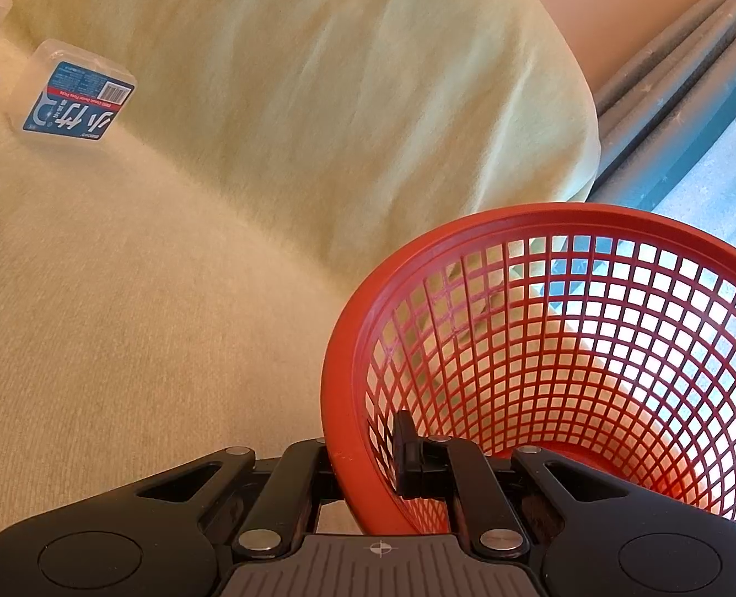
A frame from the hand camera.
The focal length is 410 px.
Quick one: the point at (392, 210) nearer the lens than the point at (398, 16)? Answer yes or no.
No
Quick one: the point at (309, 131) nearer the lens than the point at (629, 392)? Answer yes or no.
No
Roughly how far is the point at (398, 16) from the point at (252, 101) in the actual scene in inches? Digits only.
7.9
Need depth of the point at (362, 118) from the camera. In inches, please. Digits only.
16.3
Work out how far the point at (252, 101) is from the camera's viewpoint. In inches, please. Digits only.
14.6
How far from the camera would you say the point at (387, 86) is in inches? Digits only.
15.7
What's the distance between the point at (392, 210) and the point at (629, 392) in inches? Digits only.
14.7
